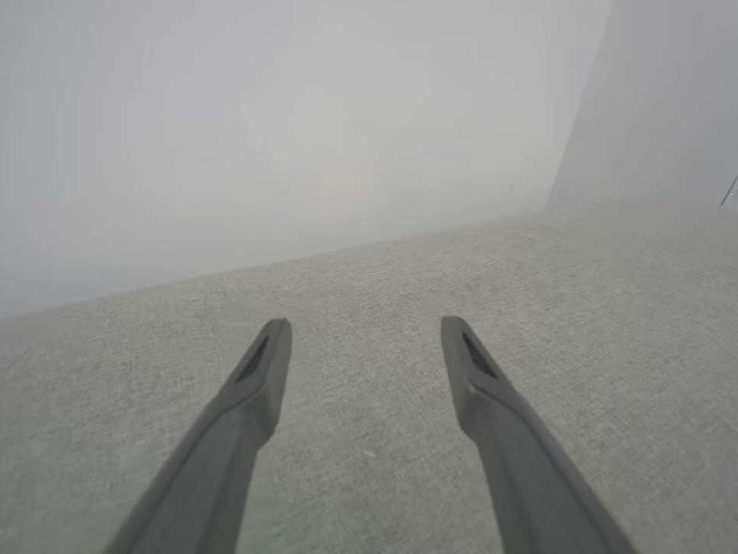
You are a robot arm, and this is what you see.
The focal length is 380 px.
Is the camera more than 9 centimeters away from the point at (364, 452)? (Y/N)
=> Y
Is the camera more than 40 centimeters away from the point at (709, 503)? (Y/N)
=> N
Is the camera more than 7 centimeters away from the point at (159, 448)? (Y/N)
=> Y
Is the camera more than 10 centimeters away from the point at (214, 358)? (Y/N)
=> Y
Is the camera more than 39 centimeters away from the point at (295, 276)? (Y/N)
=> N
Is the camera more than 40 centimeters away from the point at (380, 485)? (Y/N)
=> N
